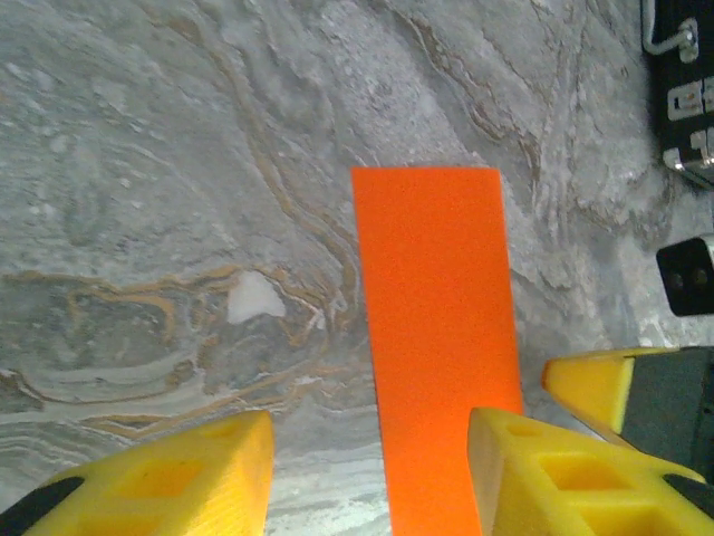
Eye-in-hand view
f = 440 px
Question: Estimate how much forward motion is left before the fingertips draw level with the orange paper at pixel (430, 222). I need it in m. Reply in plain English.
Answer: I'd say 0.13 m.

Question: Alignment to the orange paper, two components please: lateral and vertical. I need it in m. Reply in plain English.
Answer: Approximately 0.03 m to the right and 0.00 m up.

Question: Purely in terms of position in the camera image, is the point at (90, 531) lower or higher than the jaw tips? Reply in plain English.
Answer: In the camera image, the point at (90, 531) appears lower than the jaw tips.

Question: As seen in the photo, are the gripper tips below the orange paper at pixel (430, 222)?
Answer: Yes.

